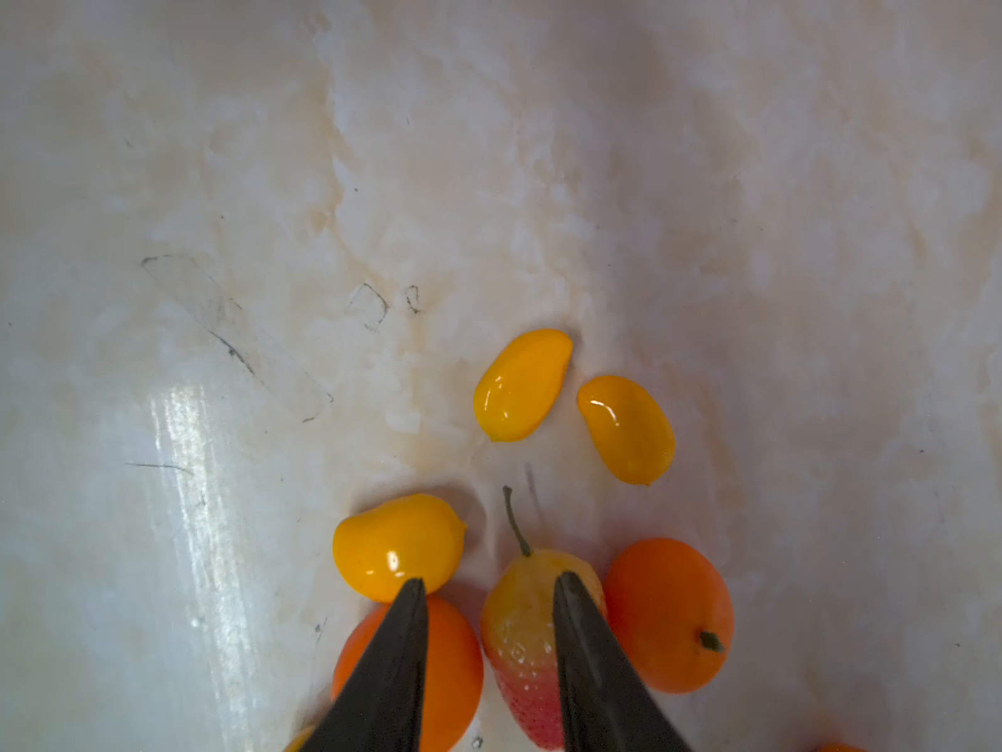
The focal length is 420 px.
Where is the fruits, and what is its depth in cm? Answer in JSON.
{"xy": [523, 384], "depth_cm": 12.9}
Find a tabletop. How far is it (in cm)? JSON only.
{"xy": [192, 423], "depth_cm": 13.2}
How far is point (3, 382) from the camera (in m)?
0.123
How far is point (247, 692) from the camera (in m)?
0.131
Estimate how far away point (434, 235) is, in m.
0.149
